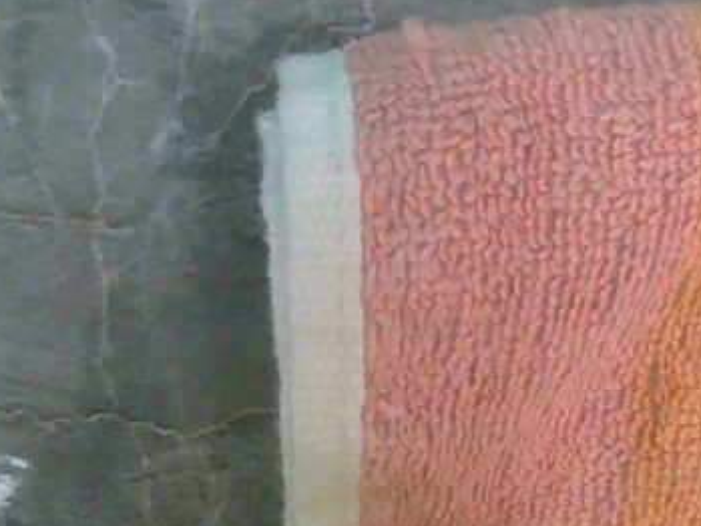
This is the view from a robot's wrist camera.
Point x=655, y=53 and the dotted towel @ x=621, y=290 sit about 0.026 m from each other.
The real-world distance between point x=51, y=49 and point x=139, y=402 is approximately 0.040 m.
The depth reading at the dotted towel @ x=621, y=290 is 0.091 m.
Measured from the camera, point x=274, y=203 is 0.085 m away.
